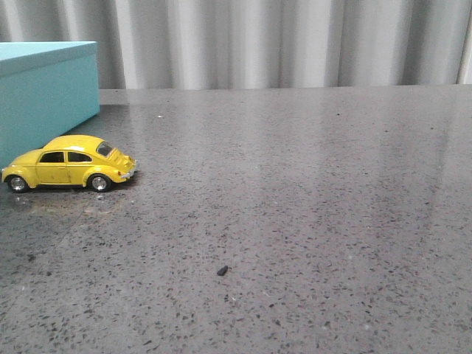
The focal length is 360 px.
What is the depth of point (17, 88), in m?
0.356
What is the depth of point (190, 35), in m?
0.685
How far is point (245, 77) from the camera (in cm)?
73.0
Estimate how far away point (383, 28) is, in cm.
69.2
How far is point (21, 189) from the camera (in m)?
0.304
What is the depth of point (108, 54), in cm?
78.1
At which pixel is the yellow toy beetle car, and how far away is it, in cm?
(71, 160), 30.1 cm
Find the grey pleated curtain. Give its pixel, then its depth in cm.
(141, 43), 70.8 cm
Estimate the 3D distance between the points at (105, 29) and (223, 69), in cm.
26.2
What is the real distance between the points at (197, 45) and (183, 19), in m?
0.052
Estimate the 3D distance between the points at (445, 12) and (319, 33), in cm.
23.6
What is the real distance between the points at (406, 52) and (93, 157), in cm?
73.1
